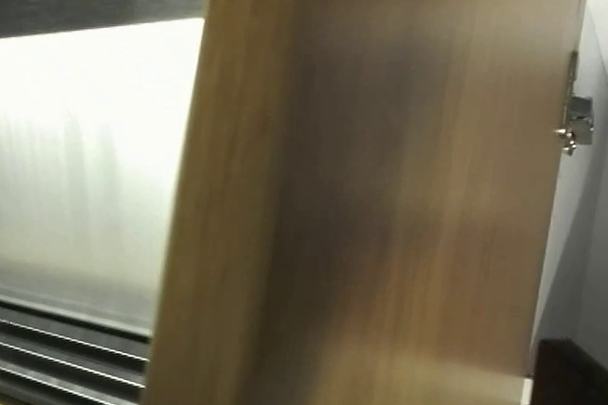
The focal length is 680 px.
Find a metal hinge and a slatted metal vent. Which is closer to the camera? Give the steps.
Metal hinge: at (578, 127), depth ~ 50.5 cm
Slatted metal vent: at (57, 367), depth ~ 84.1 cm
Depths: 50.5 < 84.1
Answer: metal hinge
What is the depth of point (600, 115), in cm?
67.7
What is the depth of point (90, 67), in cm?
44.5
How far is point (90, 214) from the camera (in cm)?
61.8
